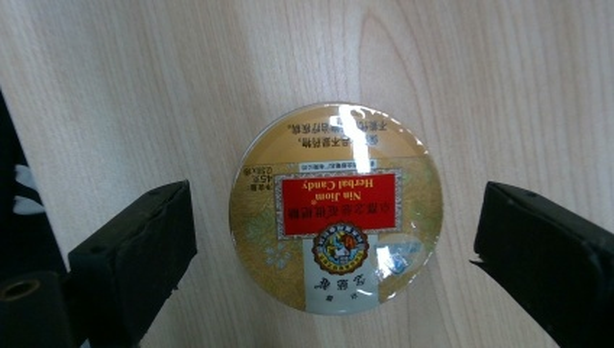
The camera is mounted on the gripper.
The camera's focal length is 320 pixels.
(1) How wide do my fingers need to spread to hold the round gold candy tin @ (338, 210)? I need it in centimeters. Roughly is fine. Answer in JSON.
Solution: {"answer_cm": 7}
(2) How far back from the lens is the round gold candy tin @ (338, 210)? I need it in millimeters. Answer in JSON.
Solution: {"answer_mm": 98}
